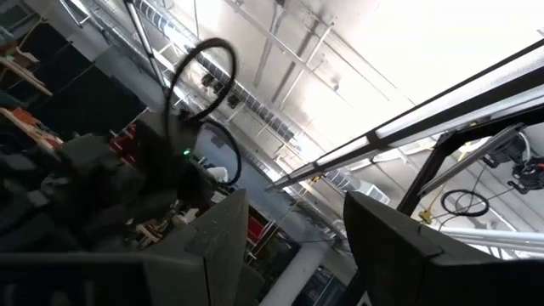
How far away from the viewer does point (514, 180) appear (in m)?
2.398

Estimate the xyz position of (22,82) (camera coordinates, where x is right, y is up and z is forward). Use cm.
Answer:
(-305.6, 88.7, 331.9)

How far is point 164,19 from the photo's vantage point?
4.015 metres

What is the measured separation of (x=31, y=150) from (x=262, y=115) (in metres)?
2.841

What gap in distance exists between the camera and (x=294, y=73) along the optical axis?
3439 millimetres

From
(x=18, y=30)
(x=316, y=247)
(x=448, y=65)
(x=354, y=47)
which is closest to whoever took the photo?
(x=448, y=65)

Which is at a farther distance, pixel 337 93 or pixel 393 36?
pixel 337 93

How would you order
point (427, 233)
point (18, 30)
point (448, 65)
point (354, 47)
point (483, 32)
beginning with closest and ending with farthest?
point (427, 233) < point (483, 32) < point (448, 65) < point (354, 47) < point (18, 30)

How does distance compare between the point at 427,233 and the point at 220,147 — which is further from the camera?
the point at 220,147

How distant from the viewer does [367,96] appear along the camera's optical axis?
2.920m

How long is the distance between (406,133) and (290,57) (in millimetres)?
1858

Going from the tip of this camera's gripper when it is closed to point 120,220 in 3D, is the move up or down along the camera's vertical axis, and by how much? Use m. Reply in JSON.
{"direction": "down", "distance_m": 0.043}

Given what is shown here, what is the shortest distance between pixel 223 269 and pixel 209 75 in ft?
16.505

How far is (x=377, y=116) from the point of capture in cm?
304.7

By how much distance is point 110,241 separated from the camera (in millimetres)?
240

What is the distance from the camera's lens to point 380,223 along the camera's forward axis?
0.076m

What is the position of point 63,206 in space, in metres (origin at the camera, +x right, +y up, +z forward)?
(-0.182, -0.044, 0.236)

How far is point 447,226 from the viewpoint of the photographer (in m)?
3.291

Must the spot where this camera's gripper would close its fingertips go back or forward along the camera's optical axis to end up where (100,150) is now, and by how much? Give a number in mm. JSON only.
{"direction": "forward", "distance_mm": 143}

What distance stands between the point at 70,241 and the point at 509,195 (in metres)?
3.426

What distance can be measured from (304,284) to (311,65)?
150.61 inches

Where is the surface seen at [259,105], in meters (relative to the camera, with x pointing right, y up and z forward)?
(-0.214, 0.764, 4.223)

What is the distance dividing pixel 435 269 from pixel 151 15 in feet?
16.082

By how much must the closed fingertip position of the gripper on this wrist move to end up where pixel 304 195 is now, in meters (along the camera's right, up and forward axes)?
(0.574, -0.720, 5.082)

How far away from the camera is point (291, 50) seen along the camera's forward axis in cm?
314.2

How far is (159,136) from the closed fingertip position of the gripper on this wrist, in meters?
0.215

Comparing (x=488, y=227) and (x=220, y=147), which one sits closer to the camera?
(x=488, y=227)
